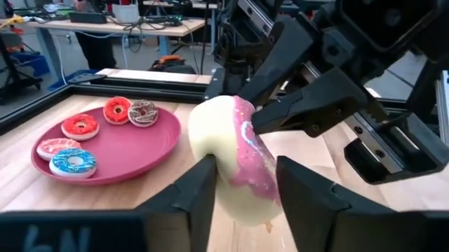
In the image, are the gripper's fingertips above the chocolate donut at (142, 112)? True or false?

false

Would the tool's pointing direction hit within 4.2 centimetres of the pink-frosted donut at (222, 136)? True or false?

true

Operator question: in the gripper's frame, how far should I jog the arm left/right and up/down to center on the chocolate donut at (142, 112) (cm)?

15.5 to the left and 5.2 down

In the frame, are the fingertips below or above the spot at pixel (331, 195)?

above

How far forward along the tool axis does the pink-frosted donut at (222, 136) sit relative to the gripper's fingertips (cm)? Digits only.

0.7

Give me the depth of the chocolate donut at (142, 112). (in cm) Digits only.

39.0

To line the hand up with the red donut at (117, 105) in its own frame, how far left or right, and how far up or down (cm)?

20.2 to the left and 4.2 down

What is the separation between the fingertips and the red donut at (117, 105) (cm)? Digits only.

35.4

